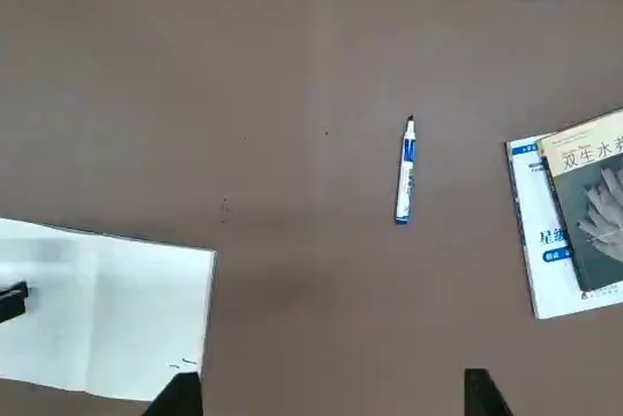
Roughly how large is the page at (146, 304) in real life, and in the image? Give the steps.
Physical size ~ 20.8 cm
Edge pixels: (136, 398), (154, 243)
Size in the image = sqrt((154 - 136)**2 + (398 - 243)**2) = 156 px
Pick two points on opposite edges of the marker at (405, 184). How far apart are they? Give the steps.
Physical size ~ 13.8 cm
Edge pixels: (402, 224), (412, 115)
Size in the image = sqrt((412 - 402)**2 + (224 - 115)**2) = 109 px
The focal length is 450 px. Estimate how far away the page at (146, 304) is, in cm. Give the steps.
Distance from the camera = focal length * physical size / size in the image = 450 * 20.8 / 156 = 60.0 cm
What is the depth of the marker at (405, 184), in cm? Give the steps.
Distance from the camera = focal length * physical size / size in the image = 450 * 13.8 / 109 = 57.0 cm
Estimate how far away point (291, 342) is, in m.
0.59
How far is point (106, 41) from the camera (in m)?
0.55
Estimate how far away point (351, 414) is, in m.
0.61
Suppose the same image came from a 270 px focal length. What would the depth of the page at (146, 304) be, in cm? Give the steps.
Distance from the camera = focal length * physical size / size in the image = 270 * 20.8 / 156 = 36.0 cm
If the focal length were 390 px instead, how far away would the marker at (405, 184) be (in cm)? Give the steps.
Distance from the camera = focal length * physical size / size in the image = 390 * 13.8 / 109 = 49.4 cm
